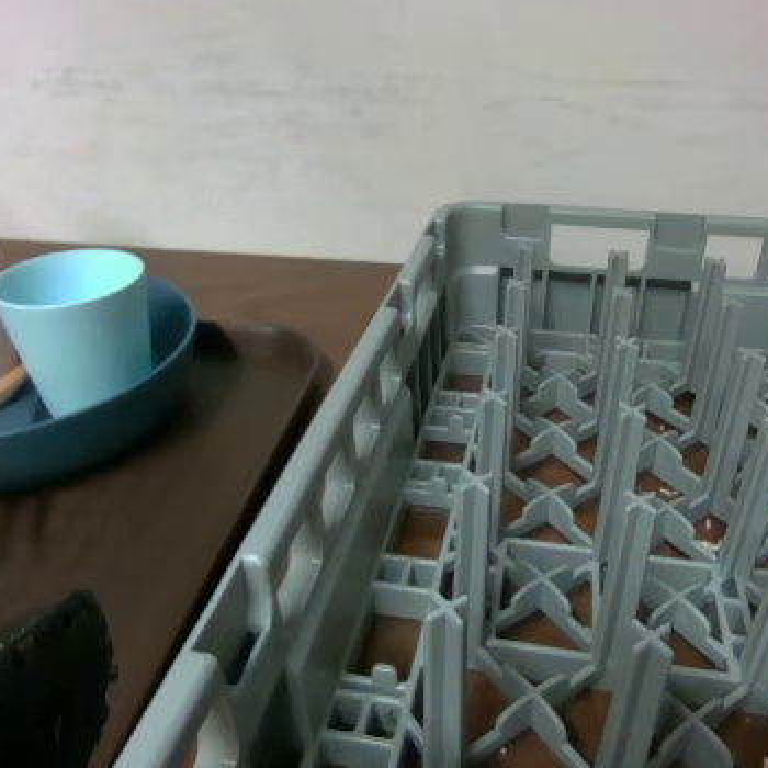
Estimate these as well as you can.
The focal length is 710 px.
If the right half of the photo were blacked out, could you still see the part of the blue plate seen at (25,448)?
Yes.
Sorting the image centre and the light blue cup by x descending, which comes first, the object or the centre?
The centre.
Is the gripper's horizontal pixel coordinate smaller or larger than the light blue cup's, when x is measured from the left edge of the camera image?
Larger.
